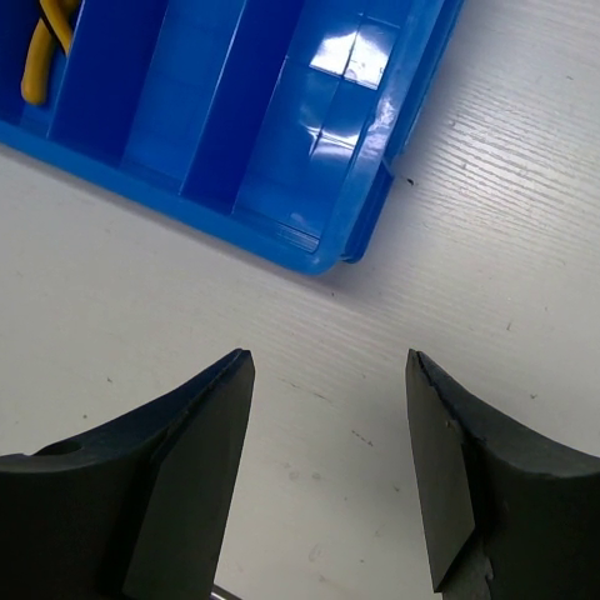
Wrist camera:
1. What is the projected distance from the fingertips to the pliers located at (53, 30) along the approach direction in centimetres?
22.9 cm more.
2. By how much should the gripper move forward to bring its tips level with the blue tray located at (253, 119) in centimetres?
Looks like 17.7 cm.
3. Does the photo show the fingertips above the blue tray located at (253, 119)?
No.
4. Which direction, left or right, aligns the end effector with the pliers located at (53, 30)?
left
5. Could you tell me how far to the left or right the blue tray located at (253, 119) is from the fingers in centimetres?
Just about 5.0 cm to the left.
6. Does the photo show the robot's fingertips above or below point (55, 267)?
In the photo, the robot's fingertips are below point (55, 267).
